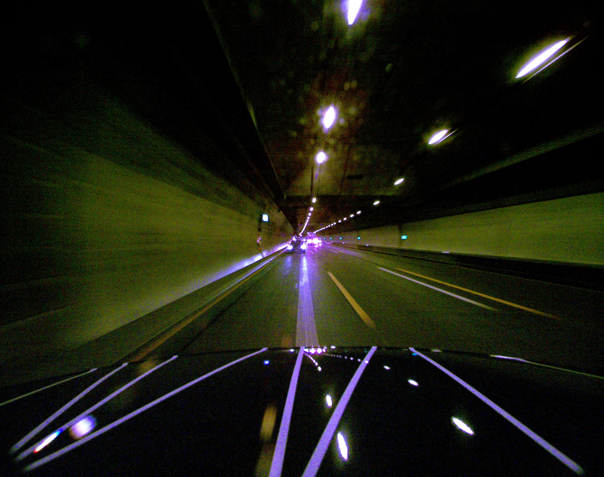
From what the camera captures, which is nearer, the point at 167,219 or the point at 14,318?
the point at 14,318

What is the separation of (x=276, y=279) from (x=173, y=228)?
445 centimetres

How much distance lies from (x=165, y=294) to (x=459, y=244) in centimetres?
1915

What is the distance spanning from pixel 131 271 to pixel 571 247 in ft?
54.1

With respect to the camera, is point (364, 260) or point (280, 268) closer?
point (280, 268)

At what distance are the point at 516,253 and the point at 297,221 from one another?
1312 inches

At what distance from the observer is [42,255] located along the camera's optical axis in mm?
2937

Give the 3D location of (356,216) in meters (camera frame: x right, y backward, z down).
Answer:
(8.77, -34.79, -4.02)

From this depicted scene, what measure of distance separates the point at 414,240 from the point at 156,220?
24.0 meters

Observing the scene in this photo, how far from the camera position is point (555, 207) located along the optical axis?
33.1 feet

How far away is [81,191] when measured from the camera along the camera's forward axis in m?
3.44

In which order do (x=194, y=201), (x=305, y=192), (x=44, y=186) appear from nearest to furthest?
(x=44, y=186) → (x=194, y=201) → (x=305, y=192)

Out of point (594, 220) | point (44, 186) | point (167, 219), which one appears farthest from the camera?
point (594, 220)

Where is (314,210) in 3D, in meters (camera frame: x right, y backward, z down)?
(1.49, -27.74, -3.94)

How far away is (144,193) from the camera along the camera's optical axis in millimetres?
4712

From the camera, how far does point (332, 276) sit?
9063 mm

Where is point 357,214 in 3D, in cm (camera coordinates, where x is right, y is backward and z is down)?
(836, -3269, -401)

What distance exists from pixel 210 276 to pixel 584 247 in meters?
15.6

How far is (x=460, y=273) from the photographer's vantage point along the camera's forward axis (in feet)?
28.4

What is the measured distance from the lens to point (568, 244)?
9721 mm

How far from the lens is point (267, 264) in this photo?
1423cm

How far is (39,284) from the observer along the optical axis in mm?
2864

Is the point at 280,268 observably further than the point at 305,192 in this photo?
No
